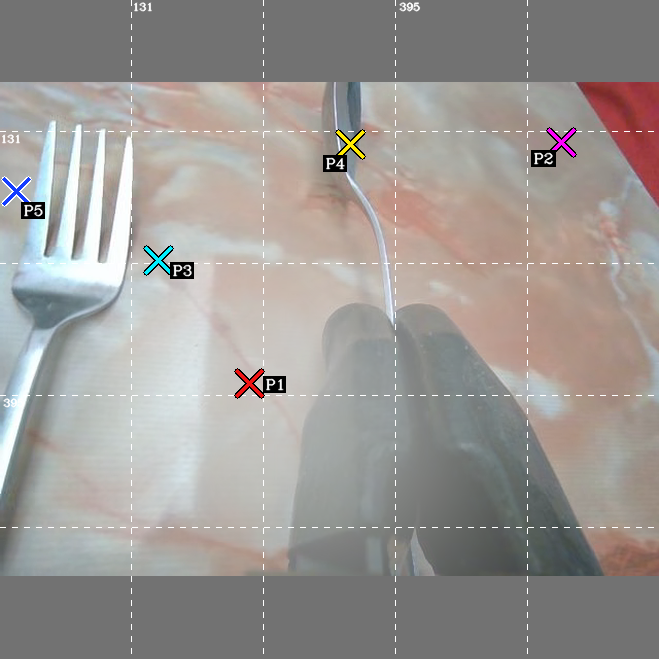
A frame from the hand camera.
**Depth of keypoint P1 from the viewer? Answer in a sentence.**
I'd estimate 0.100 m.

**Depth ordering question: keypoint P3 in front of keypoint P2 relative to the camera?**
yes

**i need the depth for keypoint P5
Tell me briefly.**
Around 0.104 m.

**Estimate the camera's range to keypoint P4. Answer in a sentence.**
The camera is 0.152 m from keypoint P4.

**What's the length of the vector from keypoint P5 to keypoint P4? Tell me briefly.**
Approximately 0.105 m.

